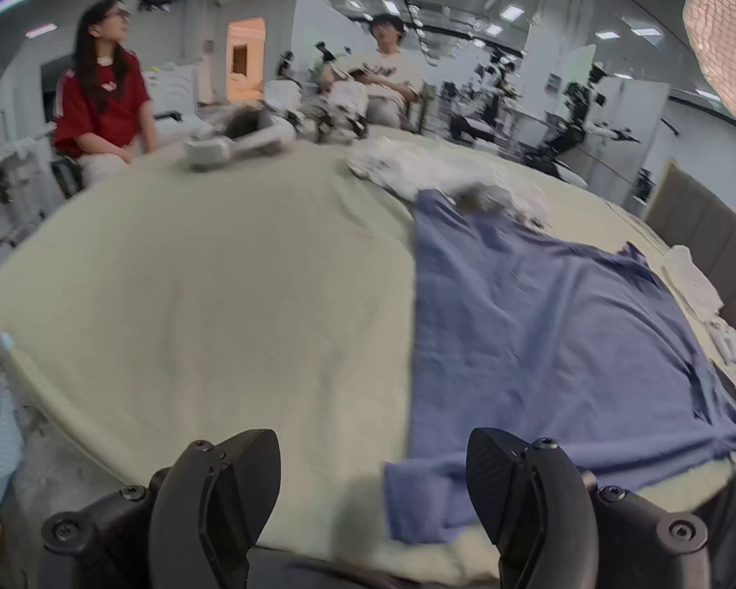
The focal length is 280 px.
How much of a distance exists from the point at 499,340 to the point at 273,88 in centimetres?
90.8

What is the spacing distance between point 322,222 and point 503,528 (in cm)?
35.4

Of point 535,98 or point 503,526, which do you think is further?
point 535,98

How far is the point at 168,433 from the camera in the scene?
144mm

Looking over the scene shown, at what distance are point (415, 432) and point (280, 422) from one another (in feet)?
0.303

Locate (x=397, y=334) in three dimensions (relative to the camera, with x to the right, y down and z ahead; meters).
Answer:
(0.026, 0.034, 0.235)

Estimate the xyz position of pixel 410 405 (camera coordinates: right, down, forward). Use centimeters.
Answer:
(3.1, 8.0, 18.8)

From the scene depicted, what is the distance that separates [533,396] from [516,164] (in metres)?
1.005

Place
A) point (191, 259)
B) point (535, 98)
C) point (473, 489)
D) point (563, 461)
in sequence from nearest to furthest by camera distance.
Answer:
1. point (563, 461)
2. point (473, 489)
3. point (191, 259)
4. point (535, 98)

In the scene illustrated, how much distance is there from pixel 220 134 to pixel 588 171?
13.183ft

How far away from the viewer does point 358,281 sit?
278 mm

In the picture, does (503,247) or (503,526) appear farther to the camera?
(503,247)

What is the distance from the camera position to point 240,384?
183 millimetres

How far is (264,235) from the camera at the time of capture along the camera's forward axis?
319 mm

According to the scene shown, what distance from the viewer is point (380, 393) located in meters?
0.193

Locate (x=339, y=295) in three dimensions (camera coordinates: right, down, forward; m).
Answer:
(-0.027, 0.001, 0.260)

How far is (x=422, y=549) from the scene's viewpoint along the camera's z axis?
113 mm

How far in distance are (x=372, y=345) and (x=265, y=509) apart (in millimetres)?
155

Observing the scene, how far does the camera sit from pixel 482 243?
0.367 m

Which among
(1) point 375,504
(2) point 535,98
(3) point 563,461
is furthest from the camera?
(2) point 535,98

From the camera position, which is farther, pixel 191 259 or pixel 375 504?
pixel 191 259

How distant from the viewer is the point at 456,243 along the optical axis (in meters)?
0.354

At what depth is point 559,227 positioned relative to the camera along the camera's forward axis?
19.24 inches
